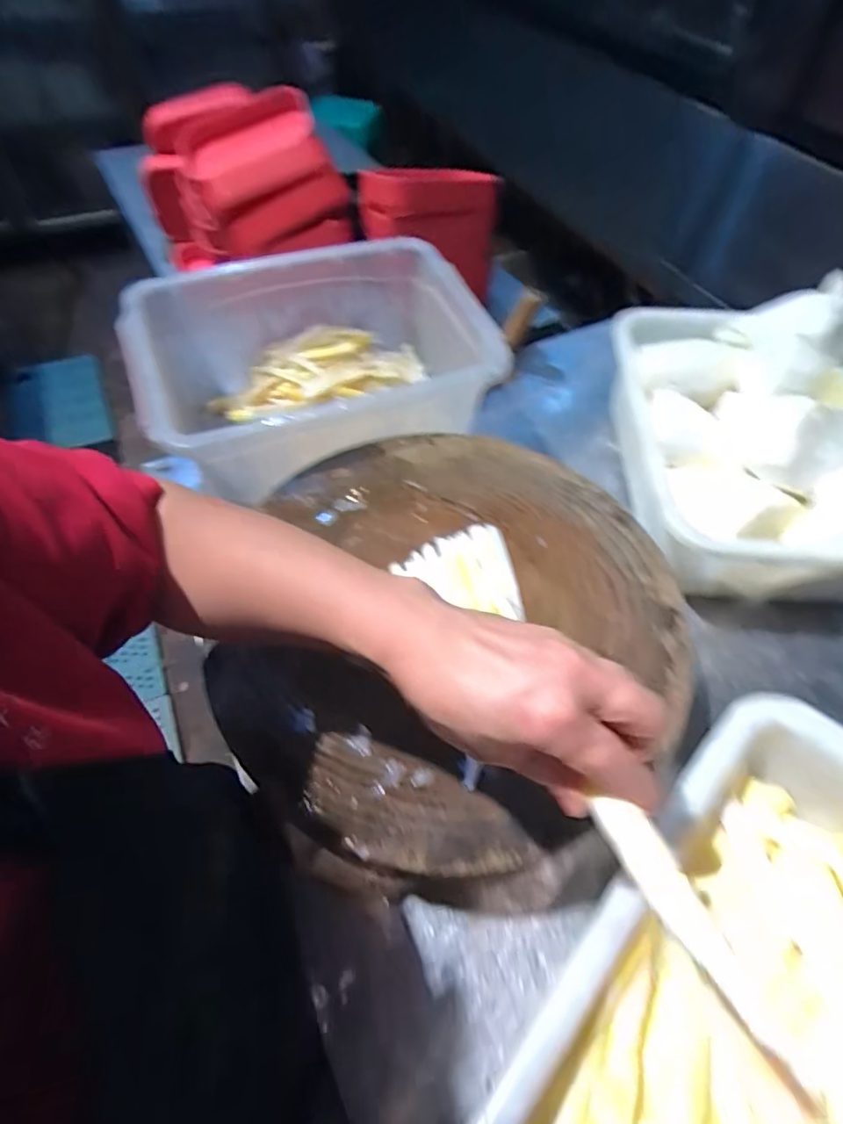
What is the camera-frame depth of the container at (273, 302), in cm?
62.4
